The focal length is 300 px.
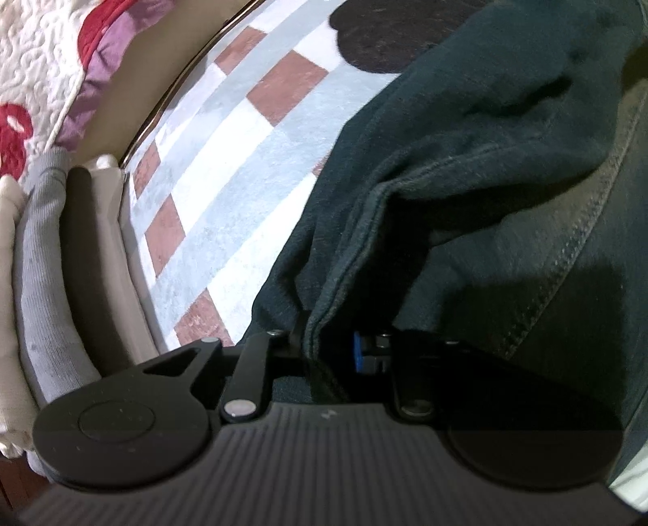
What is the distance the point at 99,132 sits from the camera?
0.328 m

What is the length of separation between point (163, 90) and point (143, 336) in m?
0.345

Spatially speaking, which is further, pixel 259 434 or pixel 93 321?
pixel 93 321

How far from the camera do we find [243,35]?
0.995ft

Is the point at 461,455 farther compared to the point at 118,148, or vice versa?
the point at 118,148

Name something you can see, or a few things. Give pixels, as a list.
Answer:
- checked tablecloth (227,161)
- dark blue-green garment (486,170)

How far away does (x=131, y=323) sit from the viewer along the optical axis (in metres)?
0.272

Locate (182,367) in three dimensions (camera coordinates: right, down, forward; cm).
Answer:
(-4.5, 3.3, 8.0)

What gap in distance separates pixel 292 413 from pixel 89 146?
505 mm

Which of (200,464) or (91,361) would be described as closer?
(200,464)

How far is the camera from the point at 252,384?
70 mm

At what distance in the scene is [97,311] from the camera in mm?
246

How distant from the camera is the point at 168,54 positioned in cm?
30.1

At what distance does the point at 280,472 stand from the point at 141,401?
3.8 centimetres

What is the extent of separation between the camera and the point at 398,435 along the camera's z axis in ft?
0.170

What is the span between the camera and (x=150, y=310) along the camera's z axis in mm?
299

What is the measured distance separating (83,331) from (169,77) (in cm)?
35.6

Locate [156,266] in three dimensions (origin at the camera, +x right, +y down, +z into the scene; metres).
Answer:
(-0.199, 0.007, 0.304)
